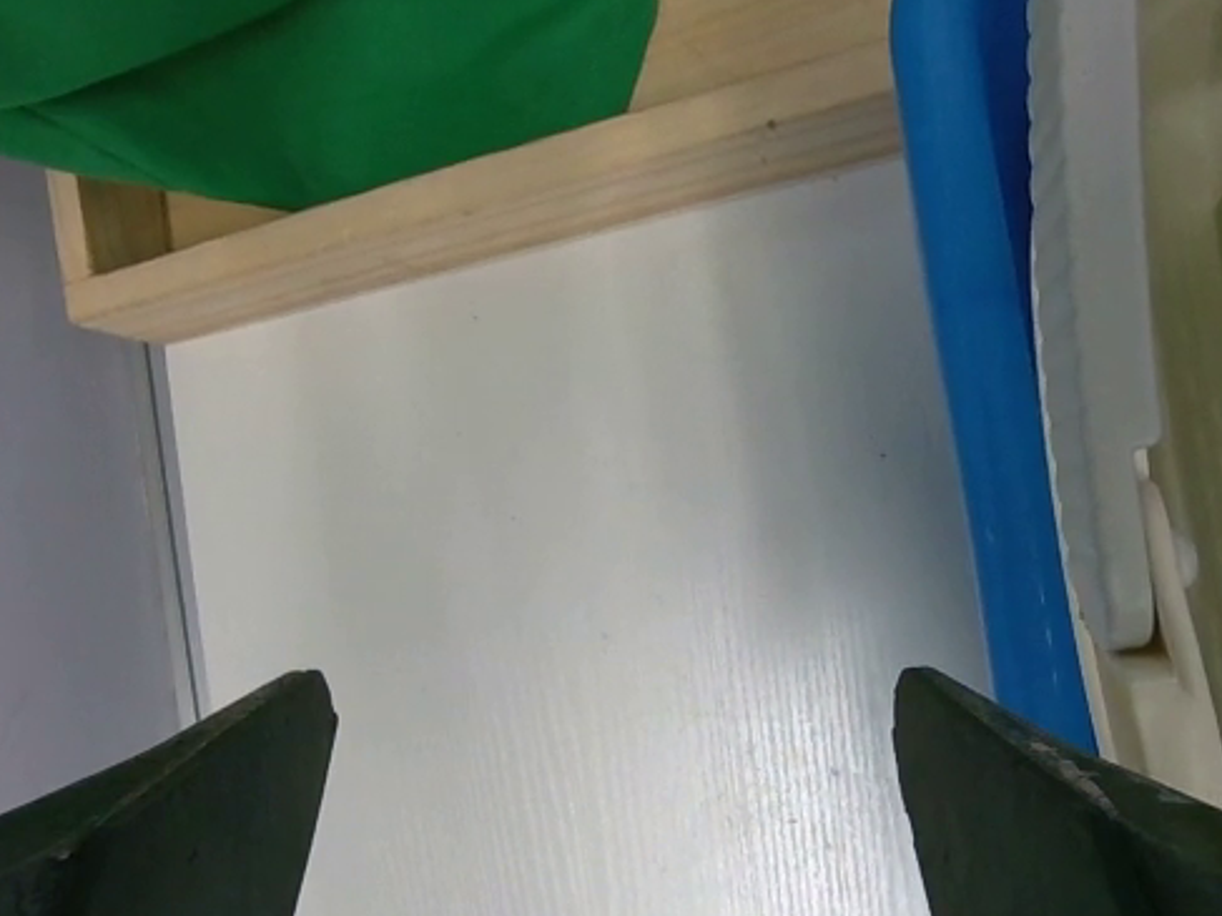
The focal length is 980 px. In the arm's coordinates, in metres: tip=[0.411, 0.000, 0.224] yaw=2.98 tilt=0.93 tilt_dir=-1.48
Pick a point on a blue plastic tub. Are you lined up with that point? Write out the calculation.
Blue plastic tub: at (954, 8)
Spot straight below the gripper: (802, 619)
Offset right in the image ≈ 0.053 m
Offset up in the image ≈ 0.136 m
Image right, in the arm's axes = (cos(yaw), sin(yaw)) = (cos(2.98), sin(2.98)) = (-0.987, 0.161)
Image up, in the arm's axes = (-sin(yaw), cos(yaw)) = (-0.161, -0.987)
Move = offset right × image right + offset up × image up = 0.053 × (-0.987, 0.161) + 0.136 × (-0.161, -0.987) = (-0.074, -0.126) m
Target = tip + move = (0.411, 0.000) + (-0.074, -0.126) = (0.337, -0.126) m
Distance to move = √((-0.074)² + (-0.126)²) = 0.146 m
Lined up (within 0.02 m)? 0.146 ≥ 0.02, so no
